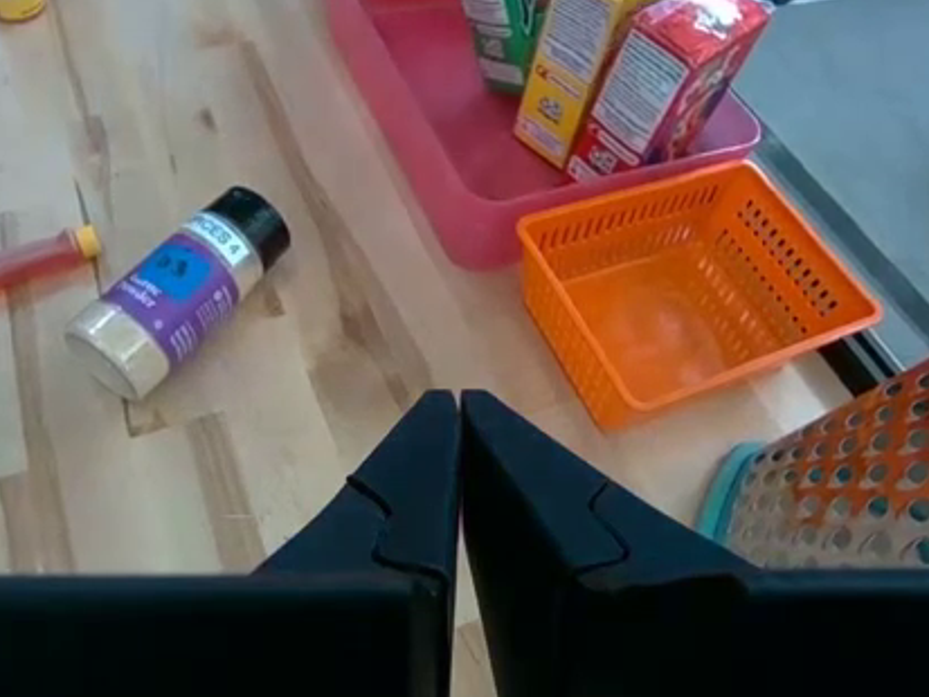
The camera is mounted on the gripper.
* **the purple-labelled jar maximum length (centimeters):** 11.6
* **the purple-labelled jar aperture needed (centimeters):** 4.3
* **the orange basket near (689, 286) camera distance (centimeters):** 42.2
